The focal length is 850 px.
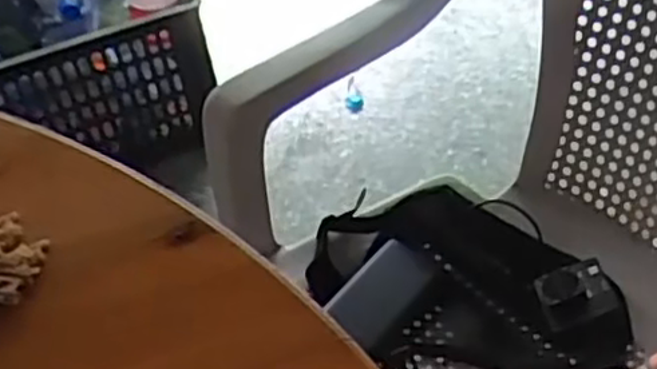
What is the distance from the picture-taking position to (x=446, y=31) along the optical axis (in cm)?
177.5

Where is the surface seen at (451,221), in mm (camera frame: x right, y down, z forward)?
(135, 40, 919)

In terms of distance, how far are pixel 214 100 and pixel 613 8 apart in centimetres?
39.2

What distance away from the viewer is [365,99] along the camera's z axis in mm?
1701

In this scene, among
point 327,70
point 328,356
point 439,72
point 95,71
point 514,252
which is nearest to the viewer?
point 328,356

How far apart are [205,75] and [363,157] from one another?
31.9cm

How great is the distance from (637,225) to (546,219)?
10.0cm

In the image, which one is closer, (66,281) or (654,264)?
(66,281)

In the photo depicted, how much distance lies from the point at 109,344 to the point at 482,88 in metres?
1.387

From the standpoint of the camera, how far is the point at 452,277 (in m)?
0.914

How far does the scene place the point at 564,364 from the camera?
2.686ft

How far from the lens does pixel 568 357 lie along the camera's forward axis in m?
0.820

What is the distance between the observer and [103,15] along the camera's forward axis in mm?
1469

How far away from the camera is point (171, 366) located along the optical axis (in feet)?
1.374

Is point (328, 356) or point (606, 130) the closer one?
point (328, 356)

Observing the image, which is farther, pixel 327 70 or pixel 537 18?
pixel 537 18

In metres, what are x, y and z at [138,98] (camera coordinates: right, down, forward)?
(-0.316, -0.143, 1.518)

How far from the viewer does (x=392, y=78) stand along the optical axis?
174.0 cm

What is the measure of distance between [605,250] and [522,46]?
1.022 metres

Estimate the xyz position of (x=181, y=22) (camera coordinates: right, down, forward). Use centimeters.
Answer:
(-23.0, -25.8, 143.4)

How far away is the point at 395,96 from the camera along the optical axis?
1.733 metres

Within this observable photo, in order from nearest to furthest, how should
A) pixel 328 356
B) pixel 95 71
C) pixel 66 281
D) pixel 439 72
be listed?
pixel 328 356 < pixel 66 281 < pixel 95 71 < pixel 439 72

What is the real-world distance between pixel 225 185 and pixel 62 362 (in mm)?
442
